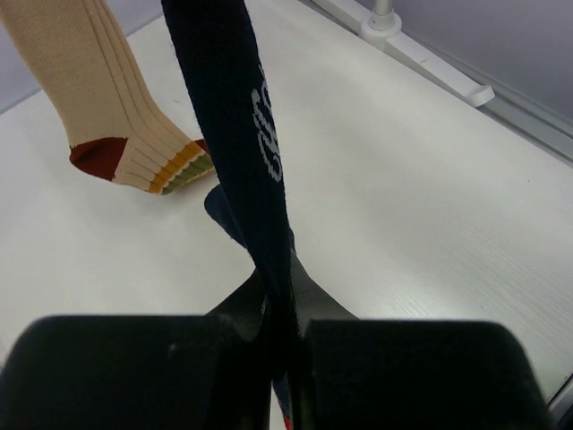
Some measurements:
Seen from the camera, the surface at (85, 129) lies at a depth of 26.9 cm.
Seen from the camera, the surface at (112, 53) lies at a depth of 24.8 cm.
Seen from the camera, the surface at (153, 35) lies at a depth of 55.3 cm.
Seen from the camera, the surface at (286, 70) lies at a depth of 48.0 cm.
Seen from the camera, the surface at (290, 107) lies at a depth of 44.8 cm.
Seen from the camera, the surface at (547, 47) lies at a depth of 41.0 cm.
